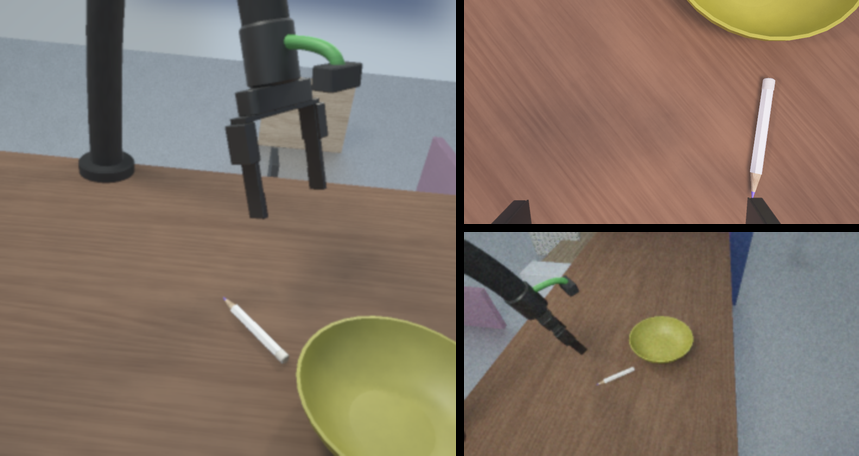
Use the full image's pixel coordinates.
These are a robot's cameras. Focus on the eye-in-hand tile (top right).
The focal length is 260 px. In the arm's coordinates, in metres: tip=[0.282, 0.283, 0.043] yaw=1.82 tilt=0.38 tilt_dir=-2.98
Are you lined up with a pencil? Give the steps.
Pencil: pixel (761, 132)
Spot straight below the gripper: (643, 189)
Gap right in the image: about 0.105 m
Gap up in the image: about 0.050 m
Image right, in the arm's axes = (cos(yaw), sin(yaw)) = (cos(1.82), sin(1.82)) = (-0.247, 0.969)
Image up, in the arm's axes = (-sin(yaw), cos(yaw)) = (-0.969, -0.247)
Move = gap right * image right + gap up * image up = 0.105 * (-0.247, 0.969) + 0.050 * (-0.969, -0.247) = (-0.074, 0.089) m
Goal = tip + move = (0.282, 0.283) + (-0.074, 0.089) = (0.208, 0.372) m
Distance to move = sqrt((-0.074)^2 + 0.089^2) = 0.116 m
Lined up (within 0.02 m)? 0.116 >= 0.02, so no
